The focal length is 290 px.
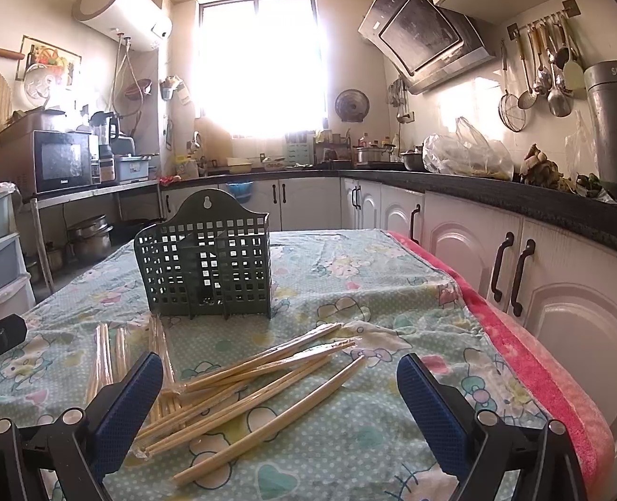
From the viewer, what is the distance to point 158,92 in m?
1.841

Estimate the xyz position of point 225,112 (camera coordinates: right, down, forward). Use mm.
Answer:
(-702, -1234, 2284)

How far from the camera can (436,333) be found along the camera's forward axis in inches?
11.47

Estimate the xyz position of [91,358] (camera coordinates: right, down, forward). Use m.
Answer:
(-0.247, 0.120, 0.246)

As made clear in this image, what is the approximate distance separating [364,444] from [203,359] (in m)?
0.183

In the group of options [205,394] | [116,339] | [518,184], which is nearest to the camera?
[205,394]

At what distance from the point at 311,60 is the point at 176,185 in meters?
1.637

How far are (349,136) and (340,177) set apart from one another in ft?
2.012

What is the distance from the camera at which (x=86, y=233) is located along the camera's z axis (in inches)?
41.57

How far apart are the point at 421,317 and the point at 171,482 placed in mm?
327

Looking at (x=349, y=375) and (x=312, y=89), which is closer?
(x=349, y=375)

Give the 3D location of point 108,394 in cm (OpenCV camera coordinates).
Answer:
(-6.0, 4.3, 6.5)

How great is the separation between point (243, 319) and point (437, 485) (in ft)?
0.949

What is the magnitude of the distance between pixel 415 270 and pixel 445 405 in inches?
18.23

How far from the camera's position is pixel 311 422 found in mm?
188

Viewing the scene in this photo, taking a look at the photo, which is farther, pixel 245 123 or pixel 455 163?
pixel 245 123

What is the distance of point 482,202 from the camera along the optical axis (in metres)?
0.483

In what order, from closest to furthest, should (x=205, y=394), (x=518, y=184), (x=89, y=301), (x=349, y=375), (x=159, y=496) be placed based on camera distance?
(x=159, y=496)
(x=205, y=394)
(x=349, y=375)
(x=518, y=184)
(x=89, y=301)

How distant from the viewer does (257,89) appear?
7.419 ft

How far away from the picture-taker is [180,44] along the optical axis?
1989mm

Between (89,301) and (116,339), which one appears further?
(89,301)

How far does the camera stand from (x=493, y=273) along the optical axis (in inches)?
17.05

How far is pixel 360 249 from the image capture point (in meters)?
0.644
